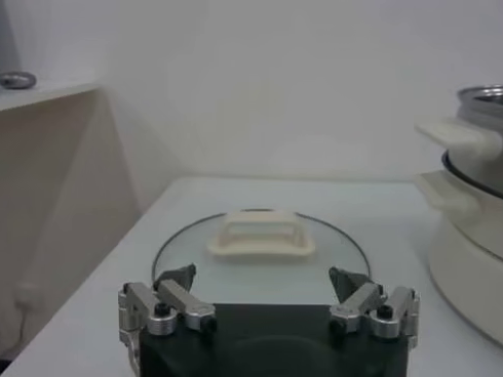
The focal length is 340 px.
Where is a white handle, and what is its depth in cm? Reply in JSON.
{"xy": [469, 140], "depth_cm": 28.2}
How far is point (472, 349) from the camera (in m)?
0.32
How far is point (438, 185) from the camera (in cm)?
34.4
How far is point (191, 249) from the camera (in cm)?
48.2
